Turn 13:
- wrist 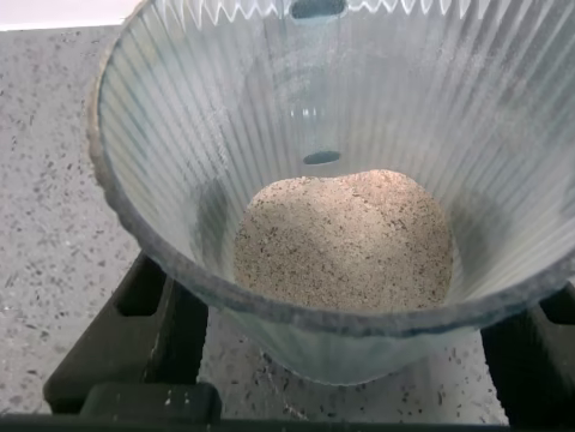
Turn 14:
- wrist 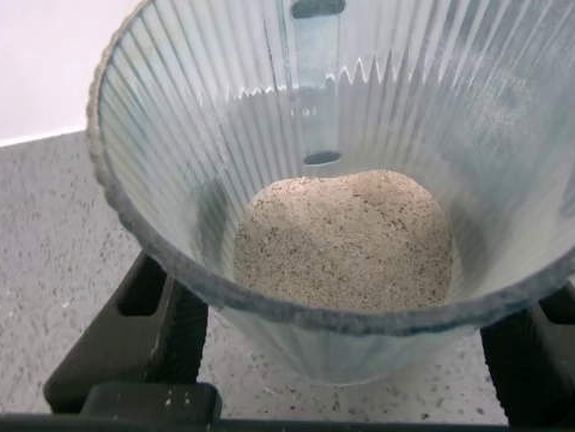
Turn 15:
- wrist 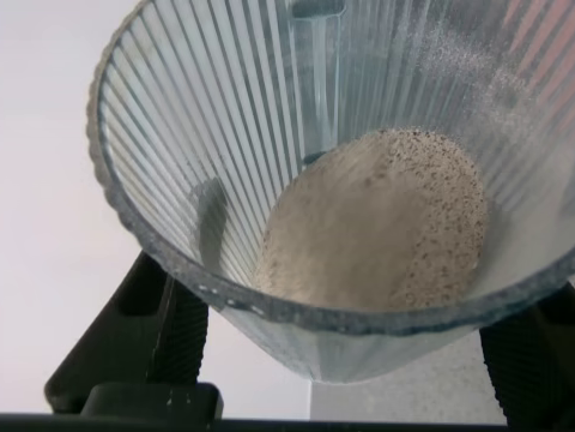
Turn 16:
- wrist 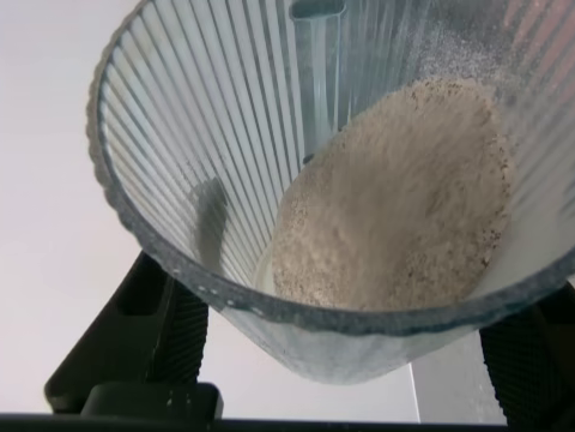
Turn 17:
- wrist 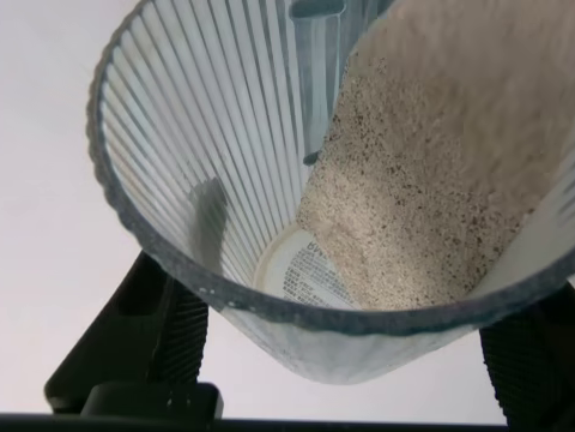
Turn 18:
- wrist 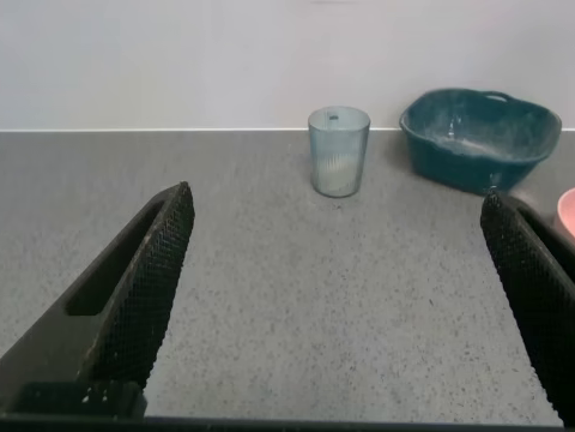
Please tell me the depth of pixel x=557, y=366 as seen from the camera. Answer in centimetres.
8.1
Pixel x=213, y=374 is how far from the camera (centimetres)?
36.4
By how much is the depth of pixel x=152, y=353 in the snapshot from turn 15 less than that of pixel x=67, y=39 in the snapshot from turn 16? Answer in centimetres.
36.7
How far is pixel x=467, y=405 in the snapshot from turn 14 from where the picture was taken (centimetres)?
19.8
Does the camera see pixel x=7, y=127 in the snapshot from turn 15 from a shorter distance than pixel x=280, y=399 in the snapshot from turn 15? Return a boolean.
true
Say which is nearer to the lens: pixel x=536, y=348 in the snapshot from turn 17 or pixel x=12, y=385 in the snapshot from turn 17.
pixel x=536, y=348 in the snapshot from turn 17
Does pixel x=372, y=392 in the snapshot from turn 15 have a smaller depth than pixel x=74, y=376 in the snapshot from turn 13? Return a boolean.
false
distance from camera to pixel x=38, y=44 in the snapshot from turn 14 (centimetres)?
33.1
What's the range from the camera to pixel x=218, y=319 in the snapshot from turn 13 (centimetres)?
16.7
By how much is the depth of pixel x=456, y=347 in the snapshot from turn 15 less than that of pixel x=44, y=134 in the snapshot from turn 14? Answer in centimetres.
8.6
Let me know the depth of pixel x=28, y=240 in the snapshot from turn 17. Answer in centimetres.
40.6
